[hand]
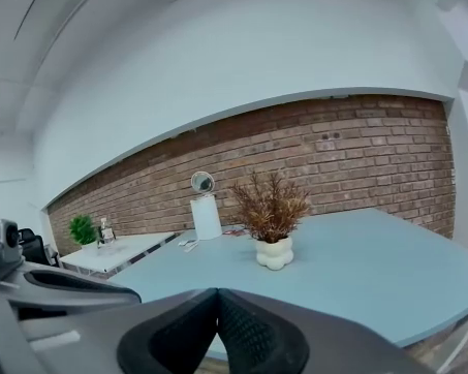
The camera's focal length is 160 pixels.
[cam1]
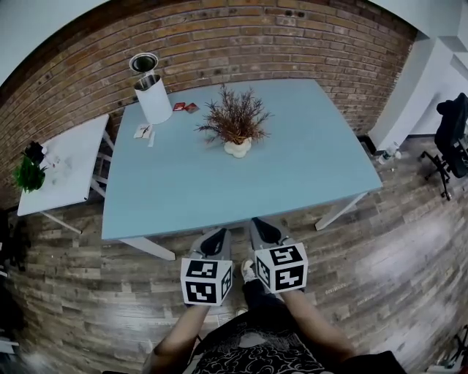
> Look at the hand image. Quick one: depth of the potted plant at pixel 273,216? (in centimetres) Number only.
36.5
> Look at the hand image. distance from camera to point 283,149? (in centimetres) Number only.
89.1
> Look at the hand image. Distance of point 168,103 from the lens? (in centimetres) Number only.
89.7
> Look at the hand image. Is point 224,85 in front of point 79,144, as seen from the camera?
Yes
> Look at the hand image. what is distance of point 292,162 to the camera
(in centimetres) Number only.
88.4
